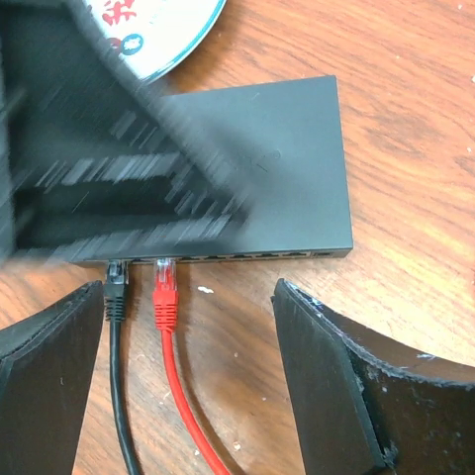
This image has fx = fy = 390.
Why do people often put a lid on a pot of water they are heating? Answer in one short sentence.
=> A lid keeps the heat in so the water boils sooner.
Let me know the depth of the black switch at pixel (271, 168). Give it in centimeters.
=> around 21.1 centimetres
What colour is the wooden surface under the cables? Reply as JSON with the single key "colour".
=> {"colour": "brown"}
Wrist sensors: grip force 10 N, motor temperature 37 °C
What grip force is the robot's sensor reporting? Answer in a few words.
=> 10 N
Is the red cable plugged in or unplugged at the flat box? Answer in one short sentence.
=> The red cable is plugged into the box.
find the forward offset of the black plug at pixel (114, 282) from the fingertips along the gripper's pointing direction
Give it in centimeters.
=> around 4.5 centimetres
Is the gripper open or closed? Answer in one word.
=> Open
